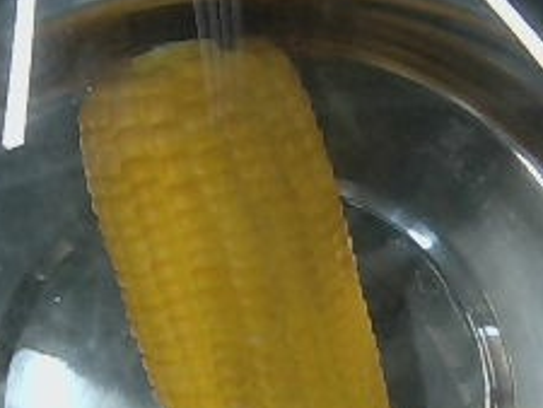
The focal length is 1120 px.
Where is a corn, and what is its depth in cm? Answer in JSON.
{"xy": [211, 182], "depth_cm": 22.3}
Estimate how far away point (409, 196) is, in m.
0.279
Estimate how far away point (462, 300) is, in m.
0.286
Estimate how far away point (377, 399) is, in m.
0.244
